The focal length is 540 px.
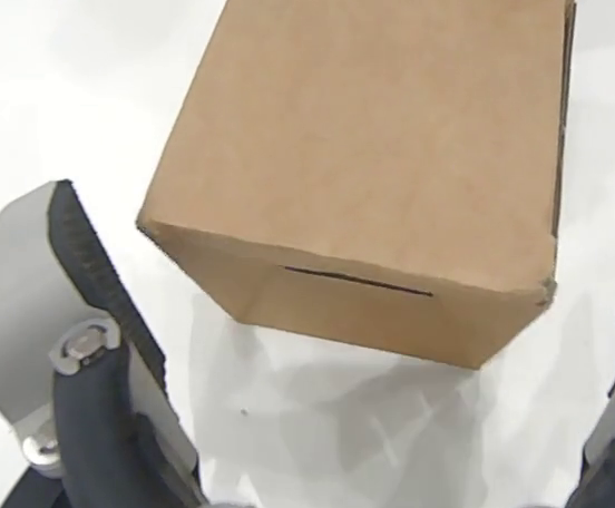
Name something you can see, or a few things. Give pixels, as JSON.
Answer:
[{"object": "carton", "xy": [374, 149]}]

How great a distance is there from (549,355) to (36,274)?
145 millimetres

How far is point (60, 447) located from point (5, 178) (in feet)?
0.519

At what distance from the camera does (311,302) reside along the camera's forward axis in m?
0.133

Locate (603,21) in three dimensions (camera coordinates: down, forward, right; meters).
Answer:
(-0.101, 0.209, 0.129)

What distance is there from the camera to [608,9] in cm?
21.1

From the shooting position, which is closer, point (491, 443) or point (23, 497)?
point (23, 497)

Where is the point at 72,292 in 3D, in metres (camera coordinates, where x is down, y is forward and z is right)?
(0.006, 0.089, -0.036)

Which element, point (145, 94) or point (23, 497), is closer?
point (23, 497)

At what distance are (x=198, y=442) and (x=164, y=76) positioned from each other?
138mm

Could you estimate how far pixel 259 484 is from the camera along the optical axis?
16.2 cm

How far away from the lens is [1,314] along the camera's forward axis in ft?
0.275

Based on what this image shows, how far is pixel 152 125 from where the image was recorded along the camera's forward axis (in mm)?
210

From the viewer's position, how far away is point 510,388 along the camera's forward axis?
6.44 inches

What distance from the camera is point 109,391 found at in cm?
8.6

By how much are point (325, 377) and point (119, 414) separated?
0.094m

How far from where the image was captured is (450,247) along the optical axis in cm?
9.3

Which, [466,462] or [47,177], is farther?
[47,177]
